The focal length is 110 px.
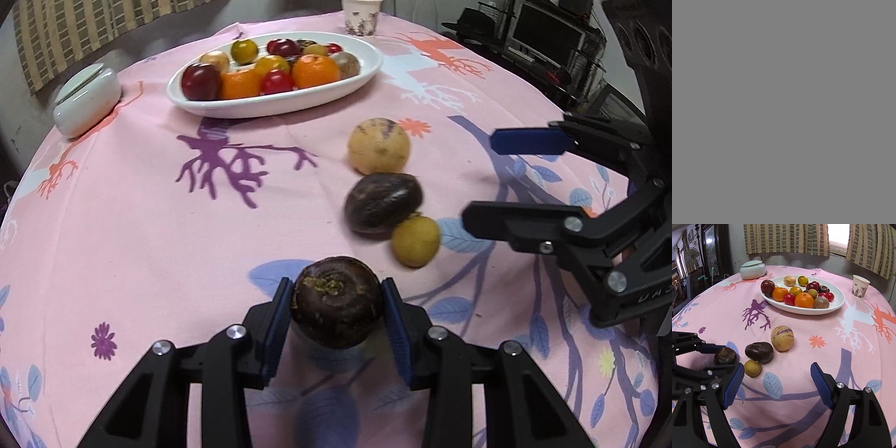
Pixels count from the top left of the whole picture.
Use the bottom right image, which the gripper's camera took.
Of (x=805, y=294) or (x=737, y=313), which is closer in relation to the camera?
(x=805, y=294)

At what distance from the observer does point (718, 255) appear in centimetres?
89.1

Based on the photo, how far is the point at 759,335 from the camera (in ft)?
0.67

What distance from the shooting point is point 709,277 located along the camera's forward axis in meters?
1.20

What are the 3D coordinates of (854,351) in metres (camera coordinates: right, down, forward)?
(0.138, 0.030, 0.172)

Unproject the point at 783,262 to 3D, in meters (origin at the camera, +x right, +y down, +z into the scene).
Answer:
(-0.001, -0.793, 0.948)

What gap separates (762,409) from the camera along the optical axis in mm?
119

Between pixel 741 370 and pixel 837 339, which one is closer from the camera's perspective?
pixel 741 370

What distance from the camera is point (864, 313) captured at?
248 millimetres

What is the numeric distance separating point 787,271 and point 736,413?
0.59 metres

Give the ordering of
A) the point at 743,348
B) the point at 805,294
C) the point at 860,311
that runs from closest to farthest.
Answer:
the point at 743,348, the point at 805,294, the point at 860,311

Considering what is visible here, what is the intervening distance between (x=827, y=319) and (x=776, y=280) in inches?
9.35

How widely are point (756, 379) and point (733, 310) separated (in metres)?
0.22

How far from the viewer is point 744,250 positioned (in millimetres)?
969

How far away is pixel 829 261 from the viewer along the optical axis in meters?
0.74

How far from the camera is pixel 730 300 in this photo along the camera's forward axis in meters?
0.31

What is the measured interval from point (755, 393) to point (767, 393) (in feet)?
0.06

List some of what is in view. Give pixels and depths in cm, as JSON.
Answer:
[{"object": "small yellow fruit", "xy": [752, 368], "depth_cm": 13.8}]
